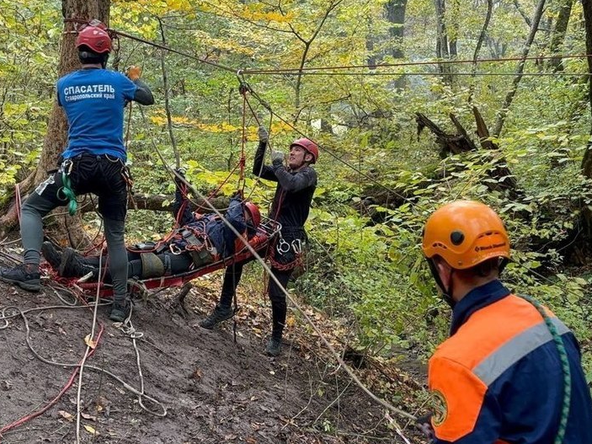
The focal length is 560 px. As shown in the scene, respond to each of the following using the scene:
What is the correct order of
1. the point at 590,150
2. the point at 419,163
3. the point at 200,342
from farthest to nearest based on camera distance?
the point at 419,163
the point at 590,150
the point at 200,342

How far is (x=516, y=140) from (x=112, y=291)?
13.0 ft

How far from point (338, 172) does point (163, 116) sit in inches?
119

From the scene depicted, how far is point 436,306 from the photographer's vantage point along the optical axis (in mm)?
5456

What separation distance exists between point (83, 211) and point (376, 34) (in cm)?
1099

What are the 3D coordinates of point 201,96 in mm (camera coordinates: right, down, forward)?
(-1900, -2528, 11334)

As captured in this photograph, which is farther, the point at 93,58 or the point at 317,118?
the point at 317,118

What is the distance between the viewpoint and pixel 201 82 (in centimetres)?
1085

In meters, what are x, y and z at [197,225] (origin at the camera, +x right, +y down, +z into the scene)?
(-0.92, 0.03, 5.27)

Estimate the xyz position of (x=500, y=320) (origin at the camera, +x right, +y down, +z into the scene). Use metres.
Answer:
(0.61, 0.30, 1.70)

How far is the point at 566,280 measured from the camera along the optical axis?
227 inches

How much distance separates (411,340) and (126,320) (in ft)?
12.9

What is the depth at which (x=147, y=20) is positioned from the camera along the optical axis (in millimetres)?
9075

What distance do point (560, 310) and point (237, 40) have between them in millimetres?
7239

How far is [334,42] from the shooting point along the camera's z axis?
996 cm

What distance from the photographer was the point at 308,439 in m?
4.39

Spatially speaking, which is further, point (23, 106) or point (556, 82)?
point (556, 82)

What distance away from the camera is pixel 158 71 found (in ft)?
36.1

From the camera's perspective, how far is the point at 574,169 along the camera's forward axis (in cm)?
835

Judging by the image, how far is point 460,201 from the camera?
208cm

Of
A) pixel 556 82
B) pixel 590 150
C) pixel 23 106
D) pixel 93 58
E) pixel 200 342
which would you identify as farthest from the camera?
pixel 556 82

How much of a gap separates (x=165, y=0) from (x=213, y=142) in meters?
3.16

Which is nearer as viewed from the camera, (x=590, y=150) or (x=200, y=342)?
(x=200, y=342)
